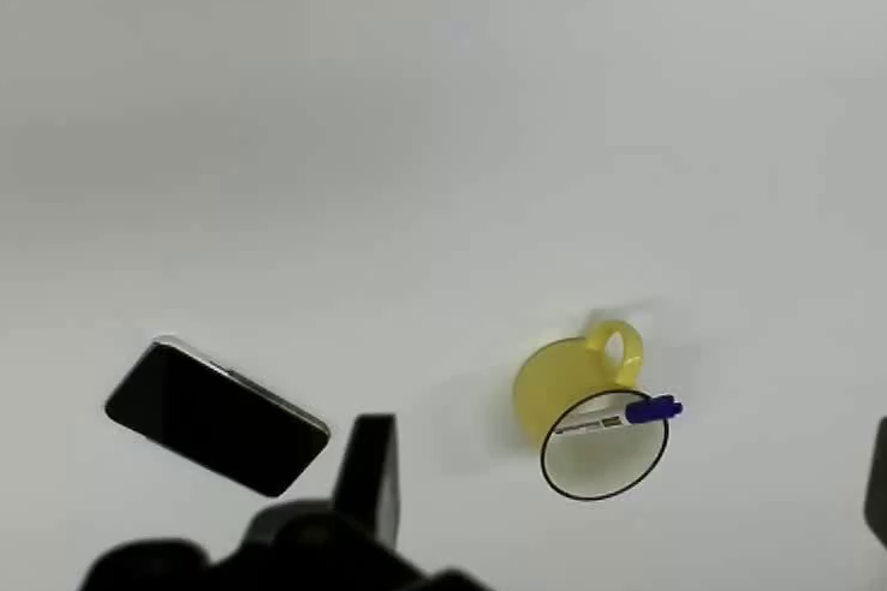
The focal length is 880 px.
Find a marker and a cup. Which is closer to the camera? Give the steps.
Marker: pixel (659, 407), depth ≈ 60.7 cm
Cup: pixel (595, 465), depth ≈ 67.0 cm
Compare the depths: 60.7 < 67.0
Closer: marker
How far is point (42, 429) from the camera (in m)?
0.599
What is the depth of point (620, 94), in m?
0.593
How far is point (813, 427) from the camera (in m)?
0.796
